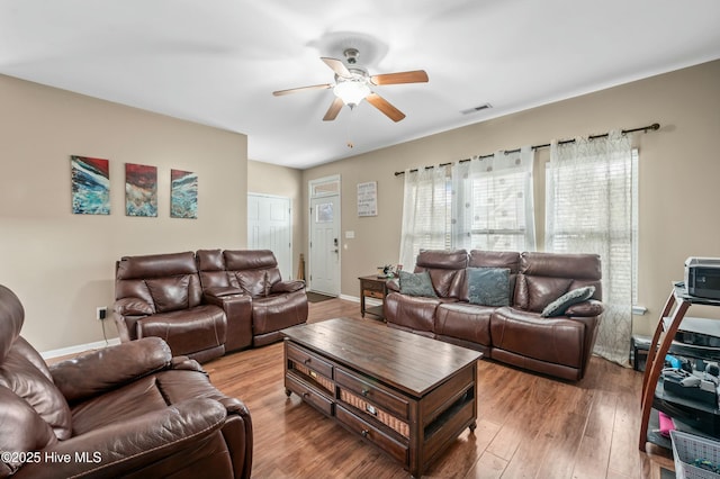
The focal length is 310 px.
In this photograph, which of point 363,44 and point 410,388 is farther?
point 363,44

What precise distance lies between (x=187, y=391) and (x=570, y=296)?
291cm

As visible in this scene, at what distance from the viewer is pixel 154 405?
4.49ft

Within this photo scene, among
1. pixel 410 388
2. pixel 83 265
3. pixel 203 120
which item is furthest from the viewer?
pixel 203 120

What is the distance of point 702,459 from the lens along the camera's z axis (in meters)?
1.41

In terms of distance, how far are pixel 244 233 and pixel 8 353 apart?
11.4ft

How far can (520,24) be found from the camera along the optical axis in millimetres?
2137

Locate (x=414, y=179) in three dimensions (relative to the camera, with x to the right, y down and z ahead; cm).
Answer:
(81, -90, 455)

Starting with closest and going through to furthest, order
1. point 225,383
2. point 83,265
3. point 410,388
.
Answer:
1. point 410,388
2. point 225,383
3. point 83,265

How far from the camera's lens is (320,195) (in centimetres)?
625

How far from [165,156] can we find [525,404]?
4.59 m

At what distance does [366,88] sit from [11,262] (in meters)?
3.70

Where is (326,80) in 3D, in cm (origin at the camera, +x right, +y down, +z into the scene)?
(-32, -153, 293)

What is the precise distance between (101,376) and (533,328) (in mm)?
2983

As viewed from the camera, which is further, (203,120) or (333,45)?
(203,120)

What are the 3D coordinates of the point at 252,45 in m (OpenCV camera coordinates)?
(-0.83, -1.51, 2.37)

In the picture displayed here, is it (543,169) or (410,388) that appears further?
(543,169)

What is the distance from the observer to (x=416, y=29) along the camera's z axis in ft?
7.23

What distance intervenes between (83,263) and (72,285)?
0.78ft

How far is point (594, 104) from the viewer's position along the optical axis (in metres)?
3.14

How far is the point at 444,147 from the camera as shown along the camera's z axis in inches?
169

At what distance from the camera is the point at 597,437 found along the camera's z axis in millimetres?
1820

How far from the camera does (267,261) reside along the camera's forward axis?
4199 mm
